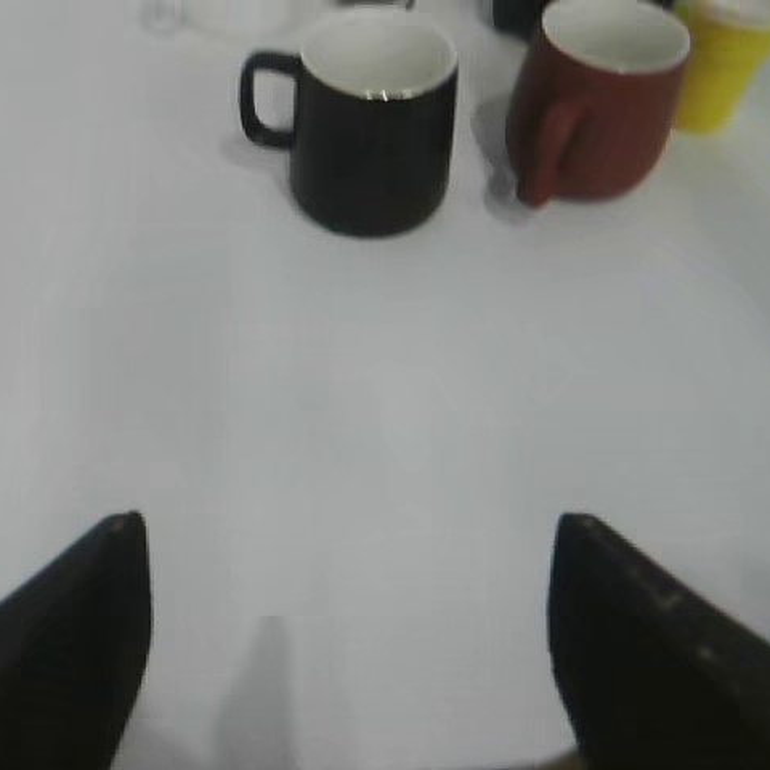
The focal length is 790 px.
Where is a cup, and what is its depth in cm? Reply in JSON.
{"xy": [369, 140], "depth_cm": 39.9}
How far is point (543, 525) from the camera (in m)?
0.32
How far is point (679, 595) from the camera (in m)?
0.09
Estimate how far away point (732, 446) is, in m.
0.35
